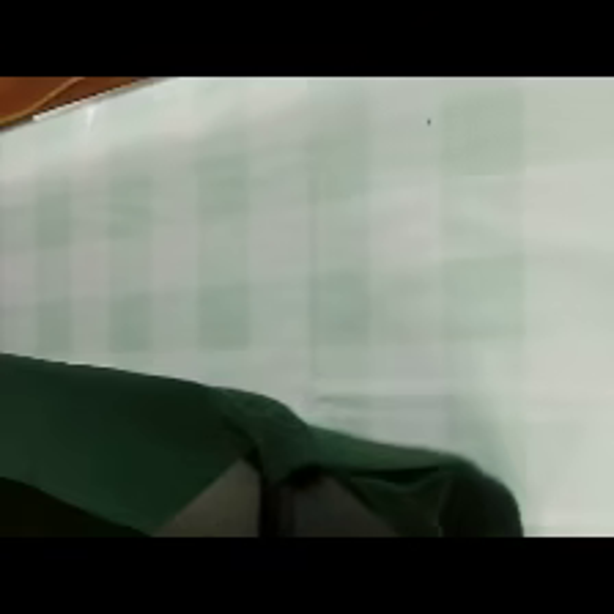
In the comparison between pixel (560, 275) and pixel (363, 379), the closer to the camera is pixel (560, 275).
In the real scene, pixel (357, 217) and pixel (582, 467) are separated by 0.17 m, point to point.
The picture puts pixel (582, 467) at a depth of 0.29 m.
The 3D distance between pixel (363, 379) and pixel (538, 486) comes to 0.10 m.
In the depth comparison of pixel (357, 217) and pixel (538, 486), the closer one is pixel (538, 486).
